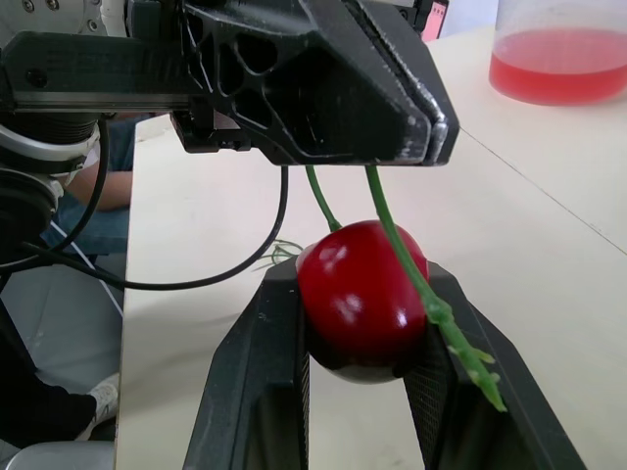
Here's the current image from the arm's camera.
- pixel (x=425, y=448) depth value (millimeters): 69
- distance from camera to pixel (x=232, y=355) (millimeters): 61
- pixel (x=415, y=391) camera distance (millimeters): 74
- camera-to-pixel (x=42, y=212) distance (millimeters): 227
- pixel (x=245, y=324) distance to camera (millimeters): 65
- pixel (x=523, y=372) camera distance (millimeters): 61
